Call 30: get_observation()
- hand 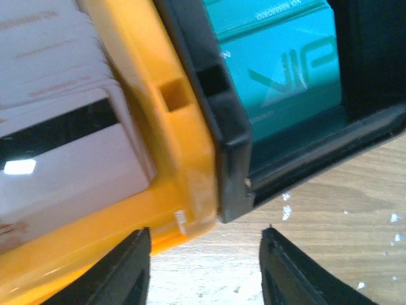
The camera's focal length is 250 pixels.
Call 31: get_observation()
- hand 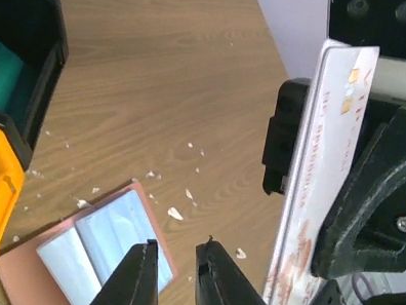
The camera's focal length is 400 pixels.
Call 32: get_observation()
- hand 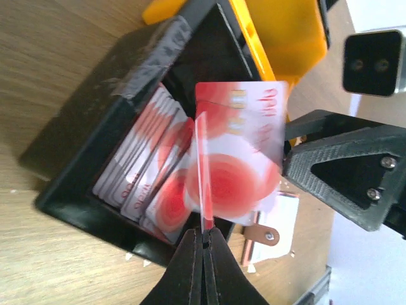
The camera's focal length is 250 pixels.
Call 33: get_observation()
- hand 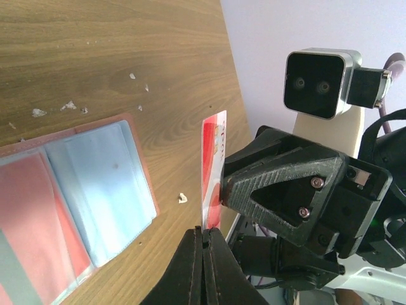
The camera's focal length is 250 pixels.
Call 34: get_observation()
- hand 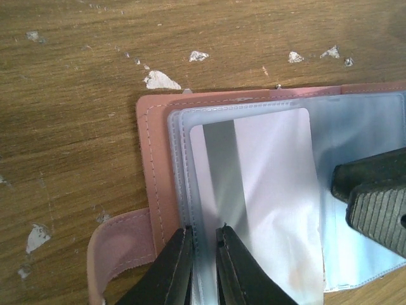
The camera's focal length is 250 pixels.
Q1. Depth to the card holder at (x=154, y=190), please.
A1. I'd estimate 94 mm.

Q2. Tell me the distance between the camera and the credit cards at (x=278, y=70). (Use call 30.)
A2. Somewhere near 128 mm.

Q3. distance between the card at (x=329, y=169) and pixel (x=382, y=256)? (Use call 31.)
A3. Roughly 66 mm in a straight line.

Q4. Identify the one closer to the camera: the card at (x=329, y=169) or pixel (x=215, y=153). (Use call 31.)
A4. The nearer one is the card at (x=329, y=169).

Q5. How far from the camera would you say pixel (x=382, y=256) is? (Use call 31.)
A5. Its depth is about 155 mm.

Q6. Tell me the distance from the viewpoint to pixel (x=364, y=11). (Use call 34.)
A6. About 133 mm.

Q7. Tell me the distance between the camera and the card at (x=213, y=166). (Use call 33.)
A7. It's roughly 105 mm from the lens.

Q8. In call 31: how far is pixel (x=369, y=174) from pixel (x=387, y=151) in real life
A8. Around 15 mm, point to point.

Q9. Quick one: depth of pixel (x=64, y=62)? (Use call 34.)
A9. Looks like 84 mm.

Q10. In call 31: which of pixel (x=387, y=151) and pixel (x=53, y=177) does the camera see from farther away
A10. pixel (x=53, y=177)

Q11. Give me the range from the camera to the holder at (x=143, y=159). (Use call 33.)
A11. Approximately 247 mm.

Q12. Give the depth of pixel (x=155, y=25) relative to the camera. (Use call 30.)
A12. Approximately 72 mm.

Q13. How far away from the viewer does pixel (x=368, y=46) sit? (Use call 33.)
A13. Approximately 472 mm.

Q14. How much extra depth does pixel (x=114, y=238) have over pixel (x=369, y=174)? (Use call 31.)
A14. 223 mm farther.

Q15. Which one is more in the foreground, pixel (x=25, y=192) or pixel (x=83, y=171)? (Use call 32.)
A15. Pixel (x=83, y=171) is nearer the lens.

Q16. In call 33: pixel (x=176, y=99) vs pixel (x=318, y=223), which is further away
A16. It would be pixel (x=176, y=99).

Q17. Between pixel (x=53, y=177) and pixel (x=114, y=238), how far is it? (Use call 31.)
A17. approx 77 mm

